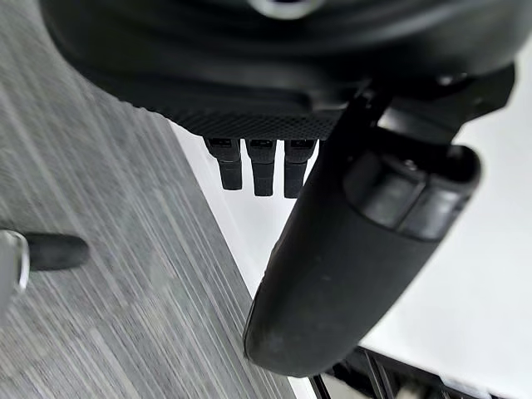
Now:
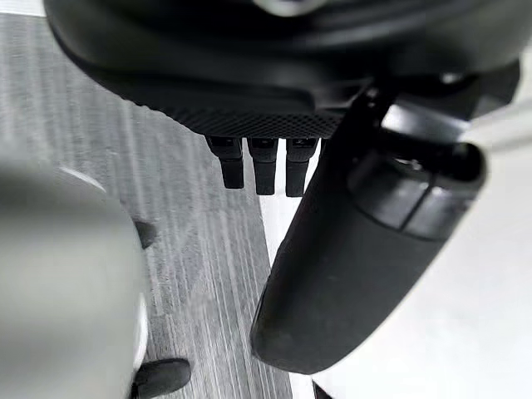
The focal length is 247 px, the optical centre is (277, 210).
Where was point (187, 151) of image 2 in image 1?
[97, 133]
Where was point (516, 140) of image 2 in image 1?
hidden
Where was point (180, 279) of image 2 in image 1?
[134, 266]
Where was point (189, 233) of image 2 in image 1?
[129, 219]
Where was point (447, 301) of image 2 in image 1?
hidden
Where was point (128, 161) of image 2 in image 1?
[29, 158]
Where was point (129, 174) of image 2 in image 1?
[35, 173]
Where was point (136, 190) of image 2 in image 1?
[51, 188]
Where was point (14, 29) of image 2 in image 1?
out of view
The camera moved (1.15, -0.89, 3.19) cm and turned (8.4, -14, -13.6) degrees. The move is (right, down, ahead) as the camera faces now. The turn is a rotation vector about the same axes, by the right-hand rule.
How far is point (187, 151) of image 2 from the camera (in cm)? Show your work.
Same point in image 1: (97, 133)
Lens distortion: small
With the camera's turn undone = (97, 133) rotated by (-8.4, 14, 13.6) degrees = (196, 151)
Disparity in x = 196 - 187 = 9 px, too small to triangulate
Depth ≈ 59.7 cm
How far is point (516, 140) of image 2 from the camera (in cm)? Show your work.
Same point in image 1: hidden, so can't triangulate
Depth ≈ 18.3 cm
